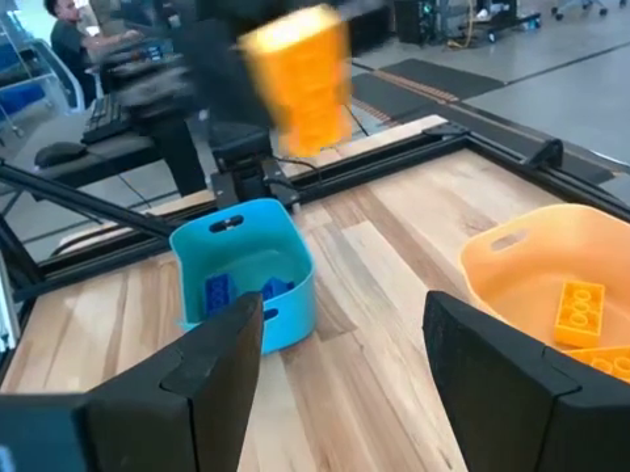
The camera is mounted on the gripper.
**Question:** The surface at <504, 307> or the surface at <587, 50>: which one is farther away from the camera? Reply in plain English.
**Answer:** Farther: the surface at <587, 50>

**Question:** Quick one: depth of the surface at <410, 78>? Reply in plain English.
**Answer:** I'd estimate 159.9 in.

**Question:** Give the depth of the surface at <439, 371> relative to the camera. Reply in plain English.
**Answer:** It's roughly 3.8 in from the lens.

**Question:** At what distance from the camera does the surface at <339, 348> appear? Reply in plain English.
**Answer:** Looks like 17.0 in.

**Question:** Of the two, the surface at <215, 304> and the surface at <173, 169>, which one is farther back? Reply in plain English.
**Answer:** I think the surface at <173, 169>.

**Question:** What's the distance between the surface at <339, 348> and the surface at <439, 371>? Reply in plain English.
**Answer:** Roughly 13.6 in in a straight line.

**Question:** Could you work out the distance between the surface at <504, 307> and the surface at <410, 78>? Reply in plain English.
**Answer:** Roughly 158.5 in in a straight line.

